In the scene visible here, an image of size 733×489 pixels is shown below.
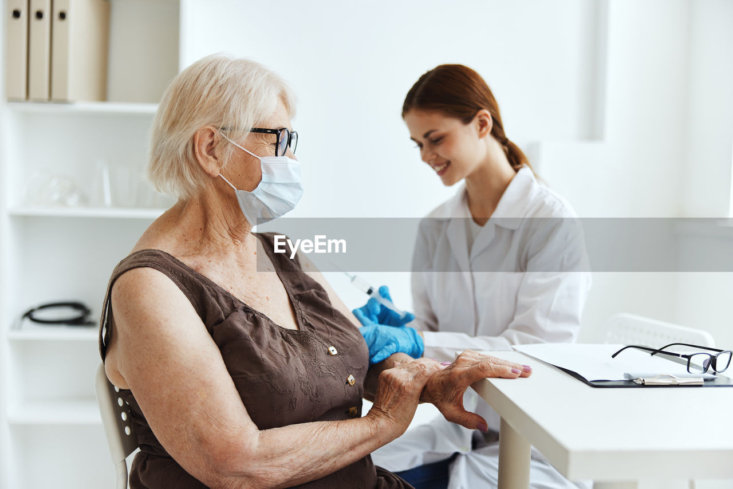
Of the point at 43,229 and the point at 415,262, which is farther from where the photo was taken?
the point at 43,229

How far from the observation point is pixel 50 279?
2.24m

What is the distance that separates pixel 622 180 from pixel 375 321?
137 cm

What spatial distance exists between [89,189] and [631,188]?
7.07ft

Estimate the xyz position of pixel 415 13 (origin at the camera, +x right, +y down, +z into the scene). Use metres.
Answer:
(0.20, -0.93, 2.32)

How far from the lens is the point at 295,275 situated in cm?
123

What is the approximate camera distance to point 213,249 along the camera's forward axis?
1054mm

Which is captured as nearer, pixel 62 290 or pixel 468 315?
pixel 468 315

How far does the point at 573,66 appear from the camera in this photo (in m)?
2.37

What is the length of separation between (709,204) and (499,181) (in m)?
1.07

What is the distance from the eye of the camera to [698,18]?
90.4 inches

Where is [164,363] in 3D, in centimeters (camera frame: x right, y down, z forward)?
(-29, 17, 82)

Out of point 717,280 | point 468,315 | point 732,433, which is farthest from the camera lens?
point 717,280

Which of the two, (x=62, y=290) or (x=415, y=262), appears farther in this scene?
(x=62, y=290)

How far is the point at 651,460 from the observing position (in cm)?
60

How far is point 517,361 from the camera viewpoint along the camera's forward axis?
990 mm

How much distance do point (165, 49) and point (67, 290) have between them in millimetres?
1013

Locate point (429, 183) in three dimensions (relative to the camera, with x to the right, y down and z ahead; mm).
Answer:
(259, -250, 2361)

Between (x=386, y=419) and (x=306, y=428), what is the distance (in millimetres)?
157

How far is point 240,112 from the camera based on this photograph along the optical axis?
41.6 inches

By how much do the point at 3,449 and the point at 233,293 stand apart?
1.62m

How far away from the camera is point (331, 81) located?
230 cm

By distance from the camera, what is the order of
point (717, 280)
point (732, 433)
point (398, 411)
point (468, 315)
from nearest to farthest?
point (732, 433) < point (398, 411) < point (468, 315) < point (717, 280)
